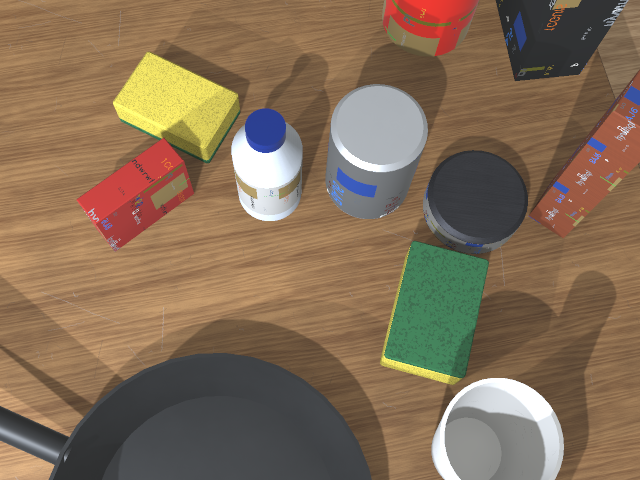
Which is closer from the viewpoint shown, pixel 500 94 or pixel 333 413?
pixel 333 413

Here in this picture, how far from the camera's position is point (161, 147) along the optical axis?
63.1cm

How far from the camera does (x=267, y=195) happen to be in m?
0.633

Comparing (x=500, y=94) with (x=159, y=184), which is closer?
(x=159, y=184)

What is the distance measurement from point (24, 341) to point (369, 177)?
31.1 cm

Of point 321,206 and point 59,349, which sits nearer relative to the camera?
point 59,349

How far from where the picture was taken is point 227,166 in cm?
70.5

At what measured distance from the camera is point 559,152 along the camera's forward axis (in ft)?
2.362

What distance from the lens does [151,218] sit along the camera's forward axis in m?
0.673

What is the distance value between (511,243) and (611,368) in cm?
13.2

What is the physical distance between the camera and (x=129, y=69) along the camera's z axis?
2.404ft

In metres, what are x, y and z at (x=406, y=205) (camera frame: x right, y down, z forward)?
(0.076, -0.030, 0.699)

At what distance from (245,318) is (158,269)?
0.280 feet

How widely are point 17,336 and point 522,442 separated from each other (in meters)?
0.408

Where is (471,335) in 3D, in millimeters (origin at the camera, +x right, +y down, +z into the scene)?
(118, 75, 622)

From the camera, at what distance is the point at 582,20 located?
656 mm

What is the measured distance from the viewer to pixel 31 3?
75.2cm

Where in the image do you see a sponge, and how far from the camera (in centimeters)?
(177, 107), 68.4 centimeters
